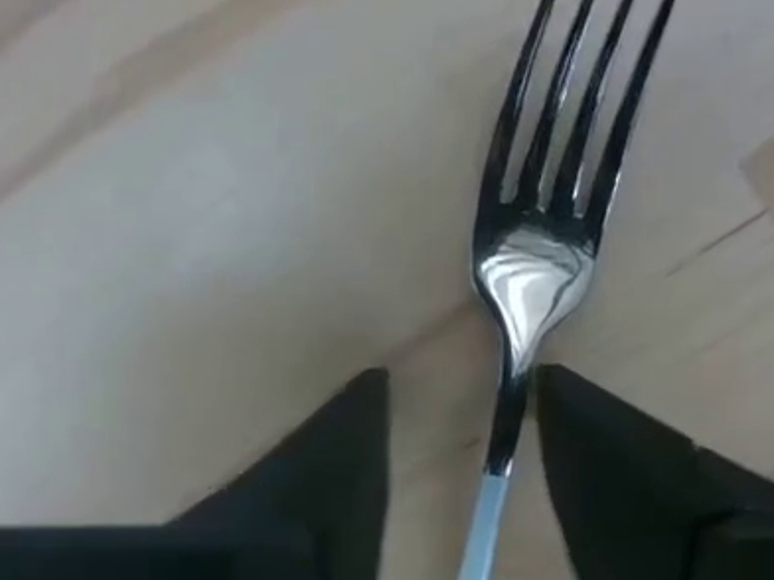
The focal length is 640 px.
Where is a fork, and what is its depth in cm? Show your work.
Pixel: (534, 237)
Edges: (474, 273), (576, 304)
Span in the image = sqrt((576 - 474)^2 + (304 - 273)^2) = 107 px
Physical span ≈ 1.9 cm
Distance from the camera = focal length * physical span / span in the image = 640 * 1.9 / 107 = 11.4 cm
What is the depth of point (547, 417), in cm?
9.8
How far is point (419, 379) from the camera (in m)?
0.11
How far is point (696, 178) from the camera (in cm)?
11.0
